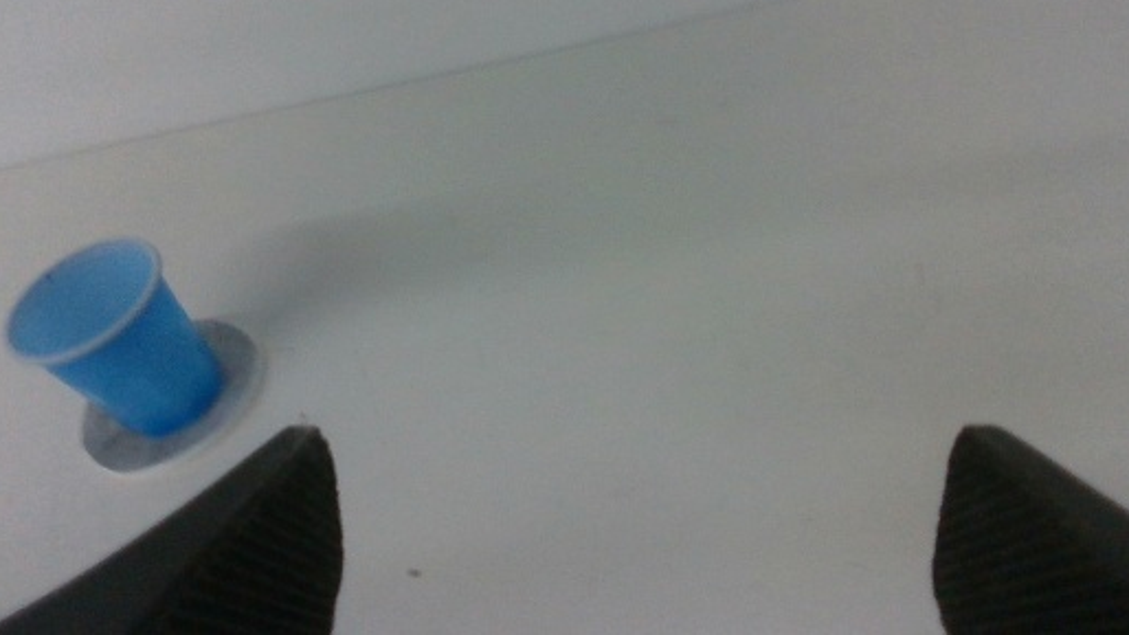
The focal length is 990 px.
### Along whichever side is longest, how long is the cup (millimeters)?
That's around 92 mm.

